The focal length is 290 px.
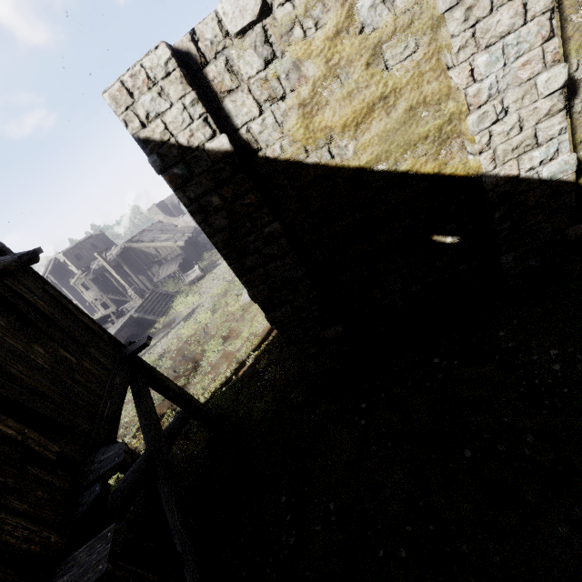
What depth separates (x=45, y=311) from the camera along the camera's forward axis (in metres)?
5.23

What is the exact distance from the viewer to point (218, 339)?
1551 centimetres

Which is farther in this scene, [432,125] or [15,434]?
[432,125]

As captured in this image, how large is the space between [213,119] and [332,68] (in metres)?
1.98

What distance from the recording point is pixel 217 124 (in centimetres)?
475

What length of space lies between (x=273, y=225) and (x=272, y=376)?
19.5 feet

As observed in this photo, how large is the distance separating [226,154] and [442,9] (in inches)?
138

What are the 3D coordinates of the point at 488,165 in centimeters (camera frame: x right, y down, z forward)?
(323, -205, 475)

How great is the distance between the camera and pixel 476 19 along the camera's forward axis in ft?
12.7

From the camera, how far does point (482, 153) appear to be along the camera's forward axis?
4664 mm

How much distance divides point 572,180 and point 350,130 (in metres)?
3.79

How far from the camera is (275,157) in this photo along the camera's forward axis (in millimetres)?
5078

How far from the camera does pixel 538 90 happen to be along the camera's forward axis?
4.24 m

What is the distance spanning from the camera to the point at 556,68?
13.4 ft

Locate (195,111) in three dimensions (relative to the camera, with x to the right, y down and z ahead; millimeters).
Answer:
(-1480, -2797, 4531)

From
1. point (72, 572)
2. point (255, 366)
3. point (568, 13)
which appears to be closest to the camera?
point (72, 572)

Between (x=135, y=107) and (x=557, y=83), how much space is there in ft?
20.6

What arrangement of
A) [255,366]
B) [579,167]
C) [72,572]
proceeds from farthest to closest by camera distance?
[255,366], [579,167], [72,572]

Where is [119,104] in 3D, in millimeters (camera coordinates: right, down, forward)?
(-2667, -2907, 4527)

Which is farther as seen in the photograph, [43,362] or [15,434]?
[43,362]

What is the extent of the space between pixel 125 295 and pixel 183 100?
3487cm

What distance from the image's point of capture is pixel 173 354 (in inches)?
619

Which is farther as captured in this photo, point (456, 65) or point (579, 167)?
point (579, 167)
